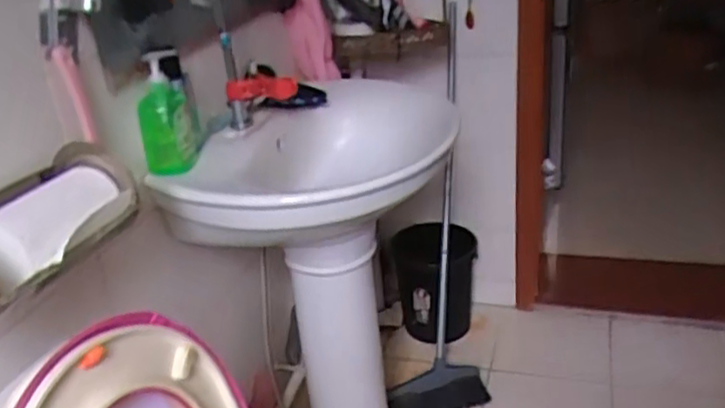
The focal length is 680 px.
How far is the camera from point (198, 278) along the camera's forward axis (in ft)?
4.216

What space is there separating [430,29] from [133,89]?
69.0 centimetres

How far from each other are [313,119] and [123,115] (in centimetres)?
38.9

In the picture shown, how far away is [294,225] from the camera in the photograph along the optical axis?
37.31 inches

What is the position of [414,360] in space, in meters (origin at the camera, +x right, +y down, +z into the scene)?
(0.140, 0.422, 1.848)

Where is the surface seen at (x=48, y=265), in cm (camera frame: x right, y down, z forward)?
(-30.4, 5.9, 66.3)

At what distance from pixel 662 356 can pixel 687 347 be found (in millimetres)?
73

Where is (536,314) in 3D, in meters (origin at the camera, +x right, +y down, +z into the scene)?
(0.486, 0.308, 1.913)

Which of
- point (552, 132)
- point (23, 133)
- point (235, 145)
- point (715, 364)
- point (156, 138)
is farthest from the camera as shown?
point (552, 132)

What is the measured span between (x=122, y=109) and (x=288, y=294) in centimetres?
53.3

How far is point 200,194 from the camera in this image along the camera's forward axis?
930 mm

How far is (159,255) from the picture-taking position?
123.3cm

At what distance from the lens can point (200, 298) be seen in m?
1.329

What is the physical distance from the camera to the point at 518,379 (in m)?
1.719

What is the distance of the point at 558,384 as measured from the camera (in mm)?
1704

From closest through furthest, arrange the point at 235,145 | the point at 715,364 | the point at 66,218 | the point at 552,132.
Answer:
the point at 66,218 → the point at 235,145 → the point at 715,364 → the point at 552,132

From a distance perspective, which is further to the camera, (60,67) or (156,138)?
(156,138)

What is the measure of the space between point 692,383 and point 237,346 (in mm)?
1101

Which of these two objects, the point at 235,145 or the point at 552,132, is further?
the point at 552,132

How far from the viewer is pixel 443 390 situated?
5.368 feet

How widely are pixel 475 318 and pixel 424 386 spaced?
352 millimetres

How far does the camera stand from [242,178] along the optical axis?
1.006 meters
